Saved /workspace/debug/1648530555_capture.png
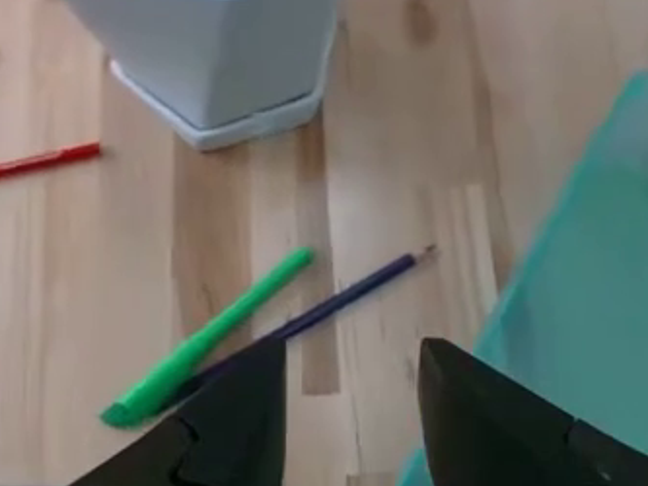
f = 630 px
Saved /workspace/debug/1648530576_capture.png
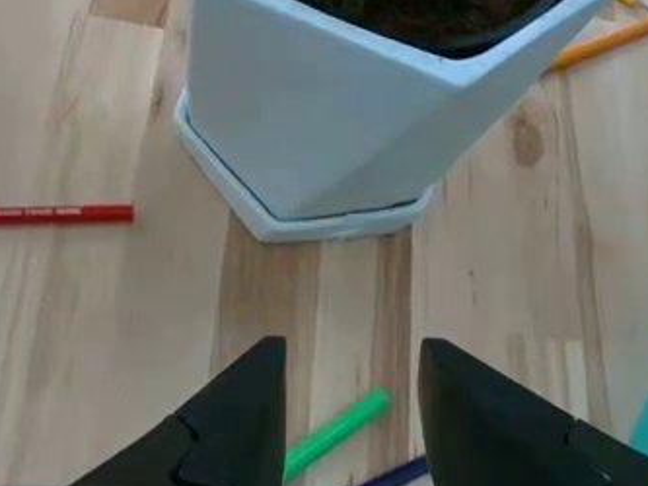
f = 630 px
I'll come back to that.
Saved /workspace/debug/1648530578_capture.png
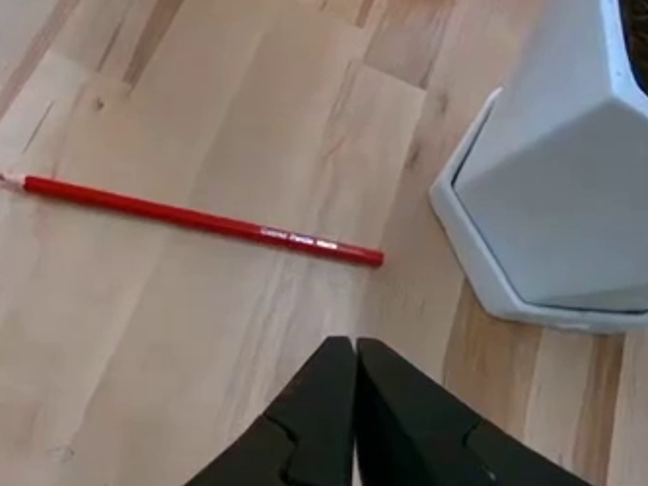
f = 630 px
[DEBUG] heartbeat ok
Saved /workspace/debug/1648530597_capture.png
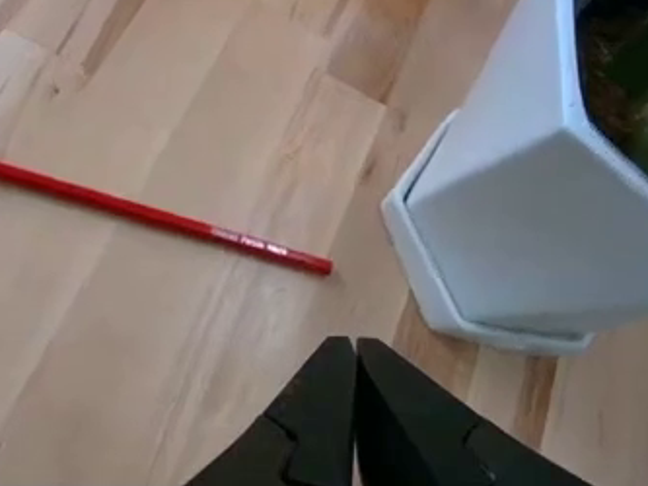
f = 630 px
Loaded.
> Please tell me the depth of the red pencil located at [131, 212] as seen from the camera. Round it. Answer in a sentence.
The red pencil located at [131, 212] is at a depth of 0.27 m.
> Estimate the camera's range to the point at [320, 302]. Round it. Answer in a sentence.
The camera's distance to the point at [320, 302] comes out to 0.29 m.
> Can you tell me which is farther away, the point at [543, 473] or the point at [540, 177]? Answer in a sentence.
In this photo, of the point at [543, 473] and the point at [540, 177], the more distant one is the point at [540, 177].
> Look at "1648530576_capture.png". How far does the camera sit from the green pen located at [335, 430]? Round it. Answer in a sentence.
The distance between the lens and the green pen located at [335, 430] is 0.26 m.
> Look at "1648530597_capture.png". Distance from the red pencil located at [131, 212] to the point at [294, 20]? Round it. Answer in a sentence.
A string stretched from the point at [294, 20] to the red pencil located at [131, 212] would measure 0.15 m.
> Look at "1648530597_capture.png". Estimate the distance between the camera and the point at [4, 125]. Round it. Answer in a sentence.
The distance from the camera to the point at [4, 125] is 0.27 m.
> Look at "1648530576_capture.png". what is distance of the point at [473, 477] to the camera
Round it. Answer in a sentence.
The z-distance from the camera to the point at [473, 477] is 0.08 m.
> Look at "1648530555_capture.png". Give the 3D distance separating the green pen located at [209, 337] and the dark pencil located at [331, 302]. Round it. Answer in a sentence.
The segment joining the green pen located at [209, 337] and the dark pencil located at [331, 302] has a length of 0.07 m.
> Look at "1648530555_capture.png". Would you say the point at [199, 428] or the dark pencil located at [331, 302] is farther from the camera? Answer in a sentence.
Out of the point at [199, 428] and the dark pencil located at [331, 302], the one further from the camera is the dark pencil located at [331, 302].
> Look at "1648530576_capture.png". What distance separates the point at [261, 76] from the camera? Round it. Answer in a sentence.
From where the picture was taken, the point at [261, 76] is about 0.19 m away.
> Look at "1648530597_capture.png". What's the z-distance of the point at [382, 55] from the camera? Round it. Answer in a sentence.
Looking through the camera, the point at [382, 55] is about 0.36 m away.
